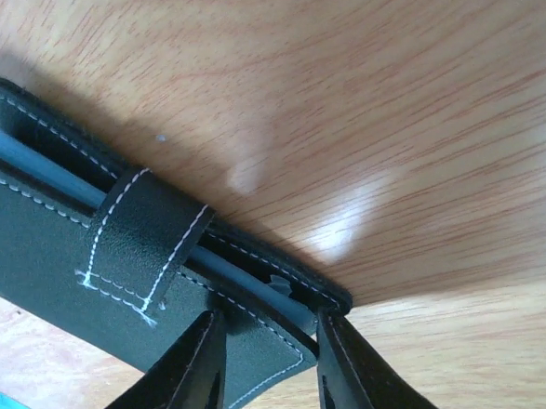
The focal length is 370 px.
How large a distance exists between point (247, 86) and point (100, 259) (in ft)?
0.170

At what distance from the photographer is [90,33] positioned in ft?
0.246

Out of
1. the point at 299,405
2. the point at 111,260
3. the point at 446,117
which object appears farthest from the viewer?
the point at 299,405

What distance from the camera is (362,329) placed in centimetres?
10.3

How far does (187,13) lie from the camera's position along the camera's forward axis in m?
0.066

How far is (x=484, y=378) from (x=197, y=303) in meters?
0.079

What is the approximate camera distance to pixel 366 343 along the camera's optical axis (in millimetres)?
73

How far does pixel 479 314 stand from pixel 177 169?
80mm

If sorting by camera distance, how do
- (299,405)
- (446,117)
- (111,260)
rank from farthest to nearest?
(299,405), (111,260), (446,117)

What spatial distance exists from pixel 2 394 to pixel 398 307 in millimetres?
364

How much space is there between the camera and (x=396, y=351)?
0.343 ft

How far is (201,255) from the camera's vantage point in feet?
0.292

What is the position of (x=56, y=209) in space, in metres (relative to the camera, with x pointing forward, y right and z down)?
(0.082, -0.049, 0.001)

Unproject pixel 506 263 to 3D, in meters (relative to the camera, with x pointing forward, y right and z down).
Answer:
(0.076, 0.048, 0.012)

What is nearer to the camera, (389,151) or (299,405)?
(389,151)

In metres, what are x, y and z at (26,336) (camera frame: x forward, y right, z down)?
(0.202, -0.138, 0.074)

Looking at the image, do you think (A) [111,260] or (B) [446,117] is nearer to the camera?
(B) [446,117]

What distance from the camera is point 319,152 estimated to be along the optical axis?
0.245 ft

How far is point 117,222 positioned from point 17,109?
0.034m

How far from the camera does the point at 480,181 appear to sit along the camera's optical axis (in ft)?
0.221

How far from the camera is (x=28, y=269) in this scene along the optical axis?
10.3cm

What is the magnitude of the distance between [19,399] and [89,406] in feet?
0.341

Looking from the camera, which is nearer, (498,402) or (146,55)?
(146,55)
